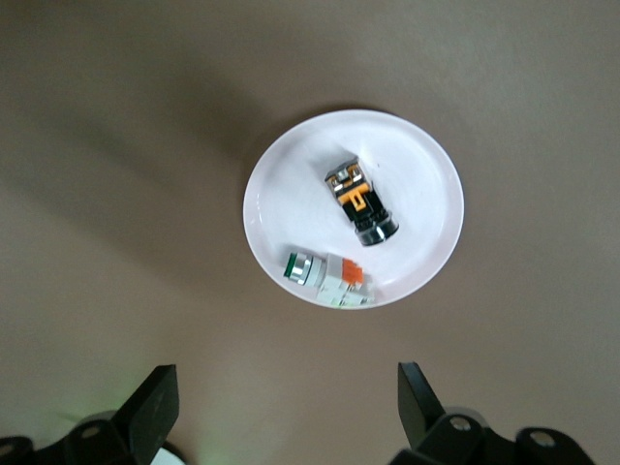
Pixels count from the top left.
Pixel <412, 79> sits 11.0 in from the camera.
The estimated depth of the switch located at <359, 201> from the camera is 11.3 in.
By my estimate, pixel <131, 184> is 13.0 in from the camera.
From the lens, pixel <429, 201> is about 12.5 in away.
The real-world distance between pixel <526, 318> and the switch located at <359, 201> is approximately 9.0 in.
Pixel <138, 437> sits 4.5 in from the camera.
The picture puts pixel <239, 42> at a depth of 10.8 in.
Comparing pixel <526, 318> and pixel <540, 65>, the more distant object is pixel <526, 318>.
